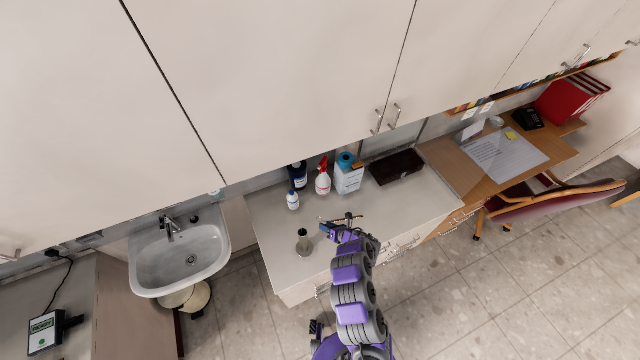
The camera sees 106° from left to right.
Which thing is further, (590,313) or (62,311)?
(590,313)

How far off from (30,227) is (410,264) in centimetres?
228.7

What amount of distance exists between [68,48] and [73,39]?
19 millimetres

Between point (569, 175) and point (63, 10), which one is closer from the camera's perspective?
point (63, 10)

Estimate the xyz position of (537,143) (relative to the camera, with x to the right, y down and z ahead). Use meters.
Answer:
(1.790, -0.300, 2.013)

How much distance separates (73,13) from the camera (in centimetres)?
37.5

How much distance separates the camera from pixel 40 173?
0.542 m

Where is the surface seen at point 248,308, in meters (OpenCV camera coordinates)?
(-0.578, 1.040, 1.979)

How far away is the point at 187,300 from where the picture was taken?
1.699 metres

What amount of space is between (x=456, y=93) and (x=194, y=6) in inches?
37.97

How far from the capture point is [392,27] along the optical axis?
0.631m

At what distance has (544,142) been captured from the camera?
79.53 inches

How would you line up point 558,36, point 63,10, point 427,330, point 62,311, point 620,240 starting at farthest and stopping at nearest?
point 620,240, point 427,330, point 62,311, point 558,36, point 63,10

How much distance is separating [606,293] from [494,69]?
8.109ft

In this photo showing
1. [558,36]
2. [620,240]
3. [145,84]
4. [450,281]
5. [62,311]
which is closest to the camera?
[145,84]

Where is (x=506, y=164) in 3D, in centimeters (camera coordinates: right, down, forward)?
(143.5, -11.9, 188.2)

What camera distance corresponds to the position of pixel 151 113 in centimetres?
54.2

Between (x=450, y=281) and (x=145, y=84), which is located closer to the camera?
(x=145, y=84)

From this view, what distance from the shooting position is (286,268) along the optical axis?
1.289 metres

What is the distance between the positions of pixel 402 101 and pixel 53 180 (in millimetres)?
1014

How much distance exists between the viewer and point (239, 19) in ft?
1.555

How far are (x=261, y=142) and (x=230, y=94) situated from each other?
0.627 ft

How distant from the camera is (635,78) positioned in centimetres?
181.7
